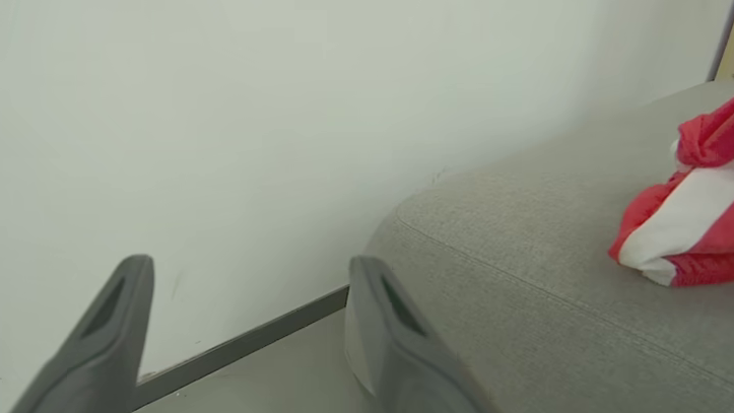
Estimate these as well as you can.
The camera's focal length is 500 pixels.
Depth reading at the spot at pixel column 721, row 342 (millimetres)? Roughly is fine. Format: JSON
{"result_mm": 410}
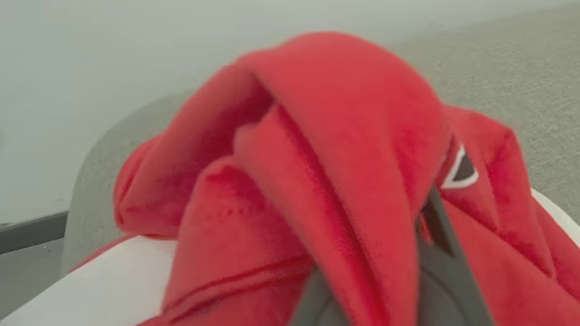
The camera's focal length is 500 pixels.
Depth reading at the spot at pixel column 40, row 177 (millimetres)? Roughly is fine. Format: JSON
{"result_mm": 759}
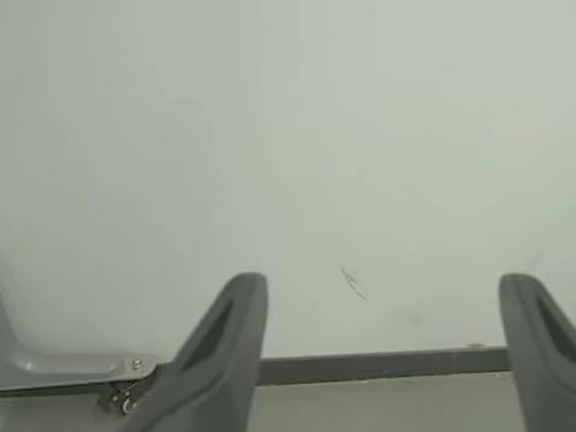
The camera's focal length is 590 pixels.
Depth reading at the spot at pixel column 130, row 318 (millimetres)? Roughly is fine. Format: JSON
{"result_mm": 901}
